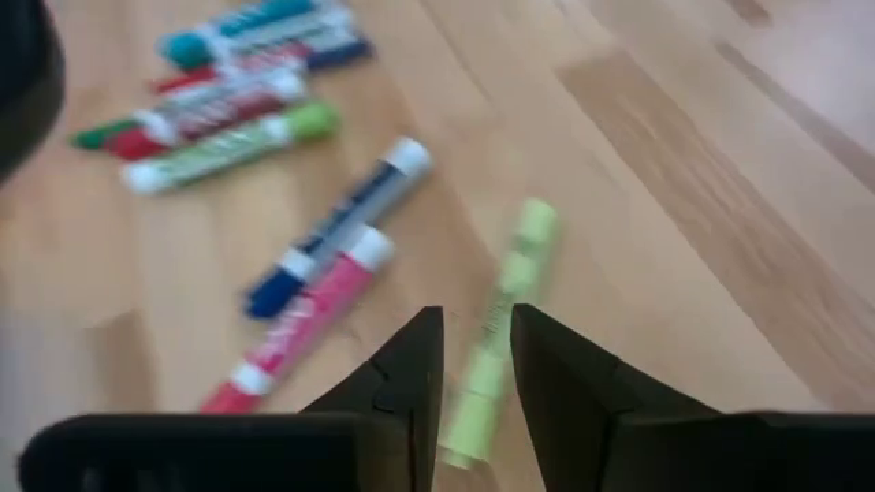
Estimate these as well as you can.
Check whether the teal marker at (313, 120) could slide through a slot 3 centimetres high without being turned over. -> Yes.
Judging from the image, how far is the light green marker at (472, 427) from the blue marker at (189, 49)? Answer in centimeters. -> 29.8
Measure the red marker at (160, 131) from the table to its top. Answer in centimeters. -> 1.6
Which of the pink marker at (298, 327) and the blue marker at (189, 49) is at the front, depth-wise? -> pink marker
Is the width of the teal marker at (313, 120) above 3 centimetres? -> No.
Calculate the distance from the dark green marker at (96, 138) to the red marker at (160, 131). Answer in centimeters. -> 5.0
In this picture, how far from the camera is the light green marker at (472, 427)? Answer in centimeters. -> 17.4
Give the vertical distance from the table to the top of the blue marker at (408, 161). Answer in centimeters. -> 1.7
